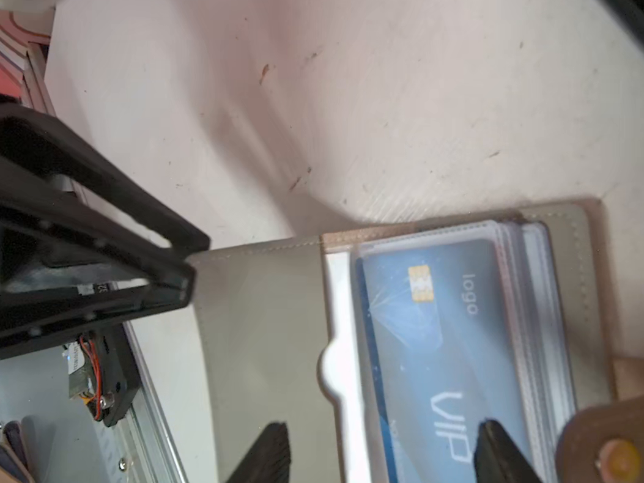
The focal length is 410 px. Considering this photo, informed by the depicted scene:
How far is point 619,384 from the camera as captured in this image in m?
0.104

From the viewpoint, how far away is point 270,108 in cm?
20.1

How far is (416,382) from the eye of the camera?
14.7 centimetres

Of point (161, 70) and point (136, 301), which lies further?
point (161, 70)

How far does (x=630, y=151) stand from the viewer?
9.4 centimetres

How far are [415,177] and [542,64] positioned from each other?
0.176 ft

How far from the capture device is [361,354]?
0.168m

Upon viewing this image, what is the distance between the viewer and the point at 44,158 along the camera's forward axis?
0.568ft

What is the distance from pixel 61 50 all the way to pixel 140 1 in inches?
7.60

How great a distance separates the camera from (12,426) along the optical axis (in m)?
0.644

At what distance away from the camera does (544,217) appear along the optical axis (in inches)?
4.42

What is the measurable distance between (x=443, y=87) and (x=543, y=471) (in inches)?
4.59

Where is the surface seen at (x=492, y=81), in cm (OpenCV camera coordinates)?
(5.3, -4.7, 11.8)

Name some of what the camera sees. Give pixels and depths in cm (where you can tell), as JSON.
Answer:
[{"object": "white slip", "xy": [342, 301], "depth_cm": 17.6}, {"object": "blue card", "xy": [452, 352], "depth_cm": 13.5}, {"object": "top clear sleeve", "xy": [535, 282]}]

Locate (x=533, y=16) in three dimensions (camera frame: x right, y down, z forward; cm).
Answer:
(6.1, -6.1, 10.6)

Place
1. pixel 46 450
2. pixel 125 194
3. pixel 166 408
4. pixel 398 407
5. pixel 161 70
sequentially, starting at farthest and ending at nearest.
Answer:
pixel 46 450 → pixel 166 408 → pixel 161 70 → pixel 125 194 → pixel 398 407

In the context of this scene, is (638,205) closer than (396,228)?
Yes

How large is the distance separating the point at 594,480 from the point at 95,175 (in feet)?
0.610
